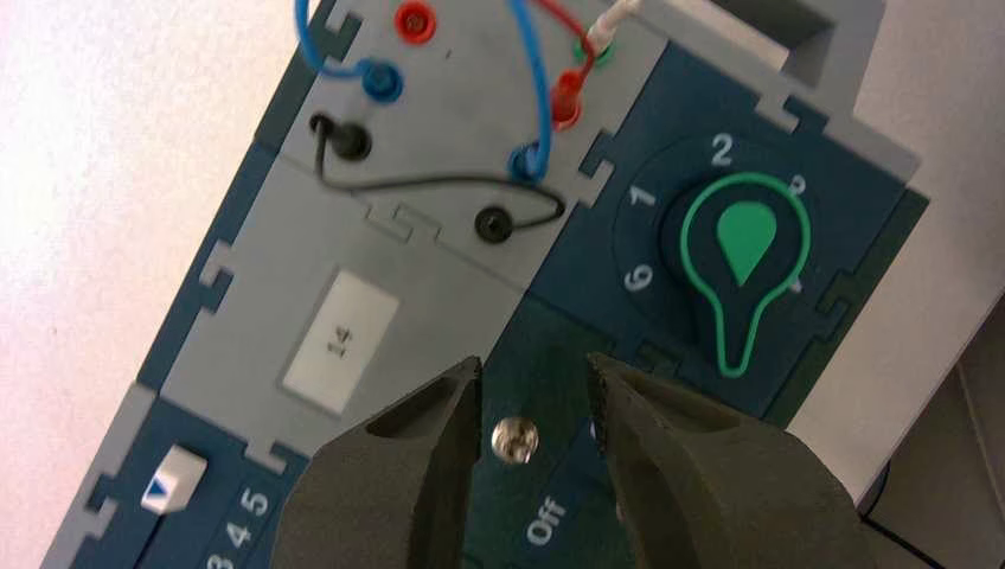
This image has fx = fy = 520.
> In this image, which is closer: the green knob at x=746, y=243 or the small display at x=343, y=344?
the green knob
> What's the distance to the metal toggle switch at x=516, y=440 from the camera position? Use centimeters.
19.0 cm
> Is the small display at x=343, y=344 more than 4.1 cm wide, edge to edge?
no
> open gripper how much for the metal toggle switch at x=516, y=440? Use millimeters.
18 mm
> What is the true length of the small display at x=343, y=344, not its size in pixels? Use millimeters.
49 mm
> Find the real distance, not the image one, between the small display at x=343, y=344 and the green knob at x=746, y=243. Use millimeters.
141 mm
